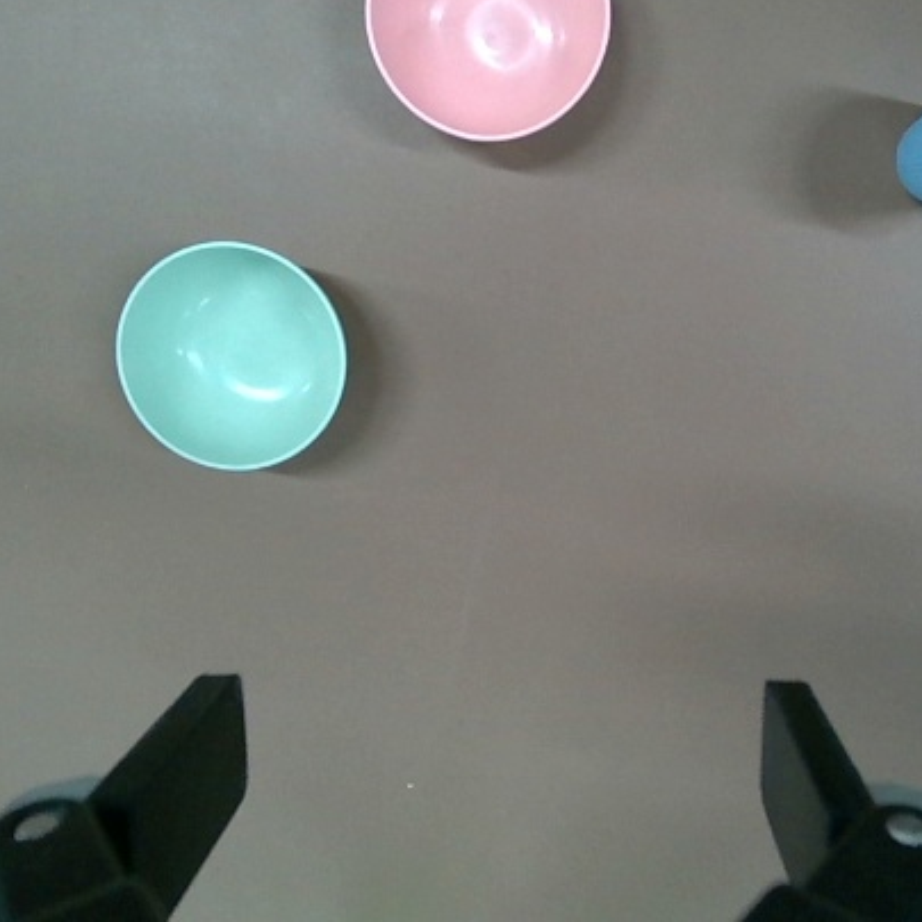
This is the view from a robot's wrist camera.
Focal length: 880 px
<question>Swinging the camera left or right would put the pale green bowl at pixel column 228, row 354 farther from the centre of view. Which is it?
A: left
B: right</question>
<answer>B</answer>
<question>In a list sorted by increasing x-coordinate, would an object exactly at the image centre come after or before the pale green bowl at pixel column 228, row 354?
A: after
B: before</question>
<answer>A</answer>
